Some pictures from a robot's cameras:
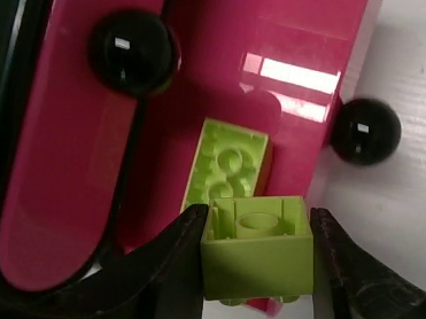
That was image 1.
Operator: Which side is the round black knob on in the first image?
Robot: right
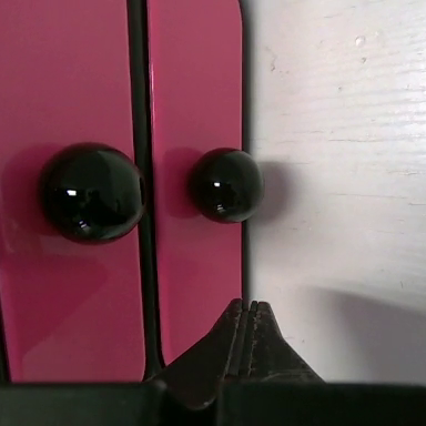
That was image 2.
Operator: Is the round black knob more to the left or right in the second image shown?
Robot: left
